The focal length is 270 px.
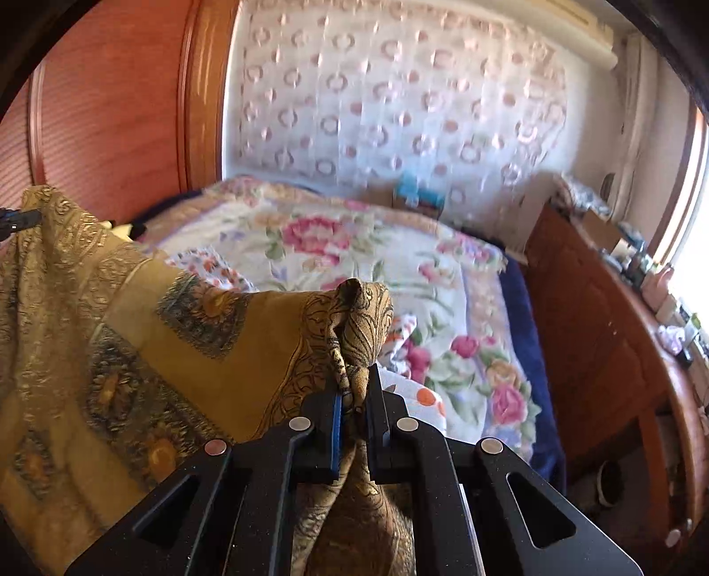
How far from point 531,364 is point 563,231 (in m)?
1.049

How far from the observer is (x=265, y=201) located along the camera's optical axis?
0.991m

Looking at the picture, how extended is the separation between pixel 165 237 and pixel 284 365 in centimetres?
75.4

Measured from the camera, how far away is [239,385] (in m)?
0.133

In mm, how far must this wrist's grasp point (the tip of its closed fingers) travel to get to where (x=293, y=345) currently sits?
34

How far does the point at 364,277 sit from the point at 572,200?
129.3 centimetres

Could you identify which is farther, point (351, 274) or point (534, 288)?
point (534, 288)

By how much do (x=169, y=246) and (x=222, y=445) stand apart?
0.763 meters

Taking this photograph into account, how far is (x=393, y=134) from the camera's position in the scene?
1414 millimetres

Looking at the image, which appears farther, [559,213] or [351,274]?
[559,213]

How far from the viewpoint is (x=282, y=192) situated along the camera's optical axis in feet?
3.504

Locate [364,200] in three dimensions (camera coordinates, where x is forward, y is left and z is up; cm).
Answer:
(170.5, -7.2, 66.3)

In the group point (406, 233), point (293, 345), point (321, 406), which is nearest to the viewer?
point (321, 406)

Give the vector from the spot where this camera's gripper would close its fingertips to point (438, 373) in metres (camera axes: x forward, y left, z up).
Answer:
(0.405, -0.174, -0.108)

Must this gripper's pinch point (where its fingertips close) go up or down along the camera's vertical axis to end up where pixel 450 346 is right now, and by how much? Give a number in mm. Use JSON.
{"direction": "down", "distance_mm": 63}

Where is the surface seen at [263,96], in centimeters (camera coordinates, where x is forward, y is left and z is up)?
(137.1, 58.3, 135.2)

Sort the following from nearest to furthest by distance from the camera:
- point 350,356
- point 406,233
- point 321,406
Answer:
point 321,406 < point 350,356 < point 406,233

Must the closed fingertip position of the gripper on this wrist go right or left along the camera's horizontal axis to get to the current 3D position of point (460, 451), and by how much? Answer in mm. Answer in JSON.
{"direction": "right", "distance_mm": 29}

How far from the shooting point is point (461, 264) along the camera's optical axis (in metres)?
0.893

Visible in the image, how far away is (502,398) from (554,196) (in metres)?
1.516

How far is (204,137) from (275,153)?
1.751ft

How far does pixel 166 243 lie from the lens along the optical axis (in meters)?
0.635

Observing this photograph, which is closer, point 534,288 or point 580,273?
point 580,273

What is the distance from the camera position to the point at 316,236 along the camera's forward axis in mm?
852

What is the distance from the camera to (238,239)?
2.532ft

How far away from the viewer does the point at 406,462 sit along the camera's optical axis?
65 millimetres

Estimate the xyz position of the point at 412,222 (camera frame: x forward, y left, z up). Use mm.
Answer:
(1051, -238, 318)
